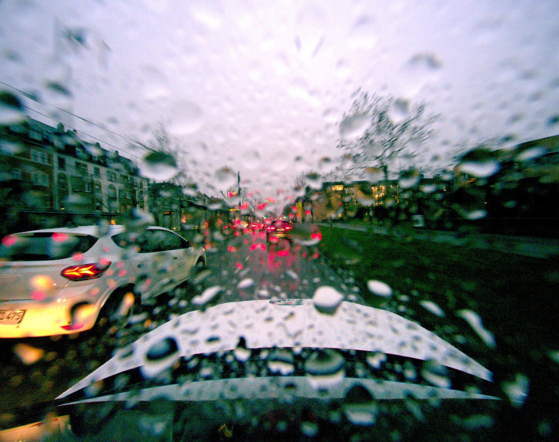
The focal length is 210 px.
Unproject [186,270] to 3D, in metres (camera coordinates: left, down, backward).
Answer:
(2.15, 1.11, -4.63)

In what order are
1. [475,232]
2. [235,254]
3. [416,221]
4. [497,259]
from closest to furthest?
[497,259], [235,254], [475,232], [416,221]

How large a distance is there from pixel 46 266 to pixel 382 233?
16154 mm

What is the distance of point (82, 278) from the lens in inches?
92.0

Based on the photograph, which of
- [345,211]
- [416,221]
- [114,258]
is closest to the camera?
[114,258]

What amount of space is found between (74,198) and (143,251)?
50.3m

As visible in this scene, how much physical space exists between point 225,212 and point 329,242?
38.9 feet

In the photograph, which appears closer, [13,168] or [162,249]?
[162,249]

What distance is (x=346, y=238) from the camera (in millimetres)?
13878

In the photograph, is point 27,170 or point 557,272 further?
point 27,170

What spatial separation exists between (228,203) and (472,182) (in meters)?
23.0

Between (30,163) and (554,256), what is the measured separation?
5389cm

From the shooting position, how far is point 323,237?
15.5 m

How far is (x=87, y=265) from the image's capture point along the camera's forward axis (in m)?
2.44

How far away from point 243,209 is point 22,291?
3417 cm

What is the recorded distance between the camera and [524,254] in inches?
250

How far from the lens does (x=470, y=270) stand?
16.2 ft

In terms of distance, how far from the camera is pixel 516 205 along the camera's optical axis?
55.6 ft

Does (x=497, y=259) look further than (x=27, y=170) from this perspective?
No

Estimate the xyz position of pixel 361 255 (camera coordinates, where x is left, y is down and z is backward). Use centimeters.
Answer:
(-272, 124, -732)

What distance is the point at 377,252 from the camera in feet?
26.5

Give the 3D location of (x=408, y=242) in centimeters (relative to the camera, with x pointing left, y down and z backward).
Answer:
(-591, 103, -987)

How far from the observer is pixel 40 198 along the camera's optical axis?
32972 mm
